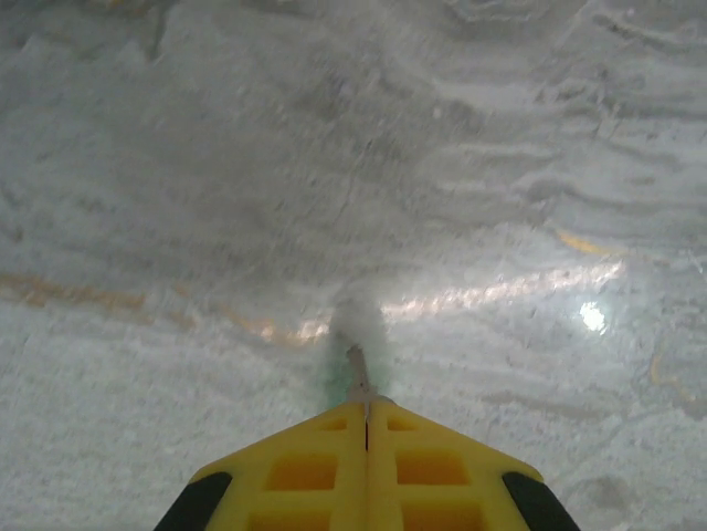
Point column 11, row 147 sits 112 mm from the camera.
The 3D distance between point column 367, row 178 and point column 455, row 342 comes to 59 mm.
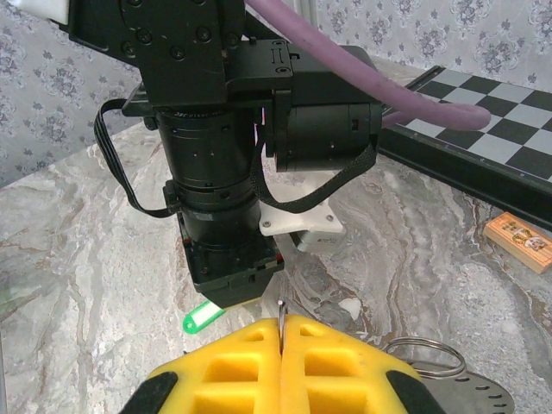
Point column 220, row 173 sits 195 mm from the camera.
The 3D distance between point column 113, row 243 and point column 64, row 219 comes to 108 mm.
